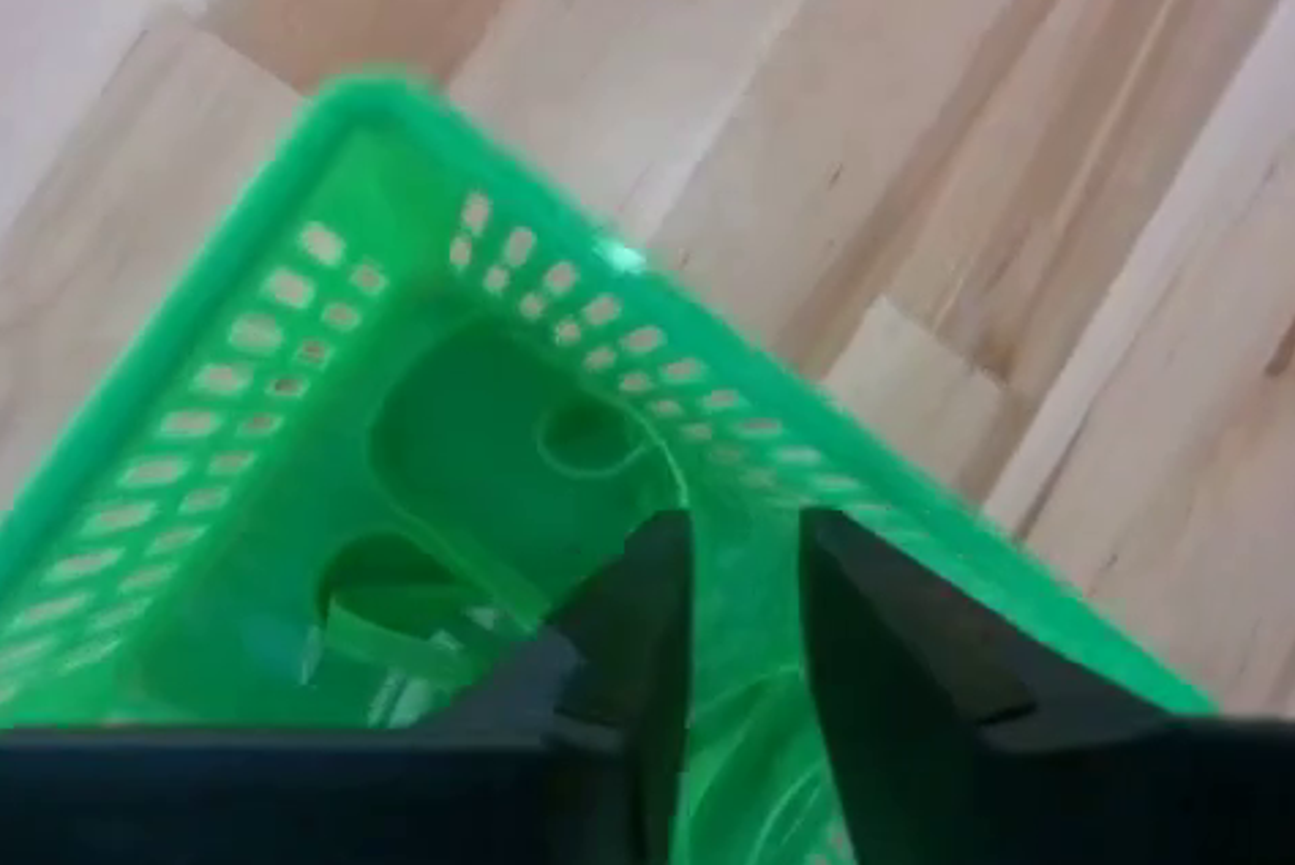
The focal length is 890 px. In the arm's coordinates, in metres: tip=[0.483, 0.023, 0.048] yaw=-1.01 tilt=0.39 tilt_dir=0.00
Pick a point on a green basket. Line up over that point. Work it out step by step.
Green basket: pixel (423, 388)
Spot straight below the gripper: (667, 497)
Error right in the picture: about -0.043 m
Error up in the picture: about 0.020 m
Picture right, in the arm's axes = (cos(yaw), sin(yaw)) = (cos(-1.01), sin(-1.01)) = (0.532, -0.847)
Picture up, in the arm's axes = (-sin(yaw), cos(yaw)) = (0.847, 0.532)
Move = error right * picture right + error up * picture up = -0.043 * (0.532, -0.847) + 0.020 * (0.847, 0.532) = (-0.006, 0.047) m
Goal = tip + move = (0.483, 0.023) + (-0.006, 0.047) = (0.477, 0.070) m
Length of the move = sqrt((-0.006)^2 + 0.047^2) = 0.047 m
Lined up before moving (within 0.02 m)? 0.047 >= 0.02, so no
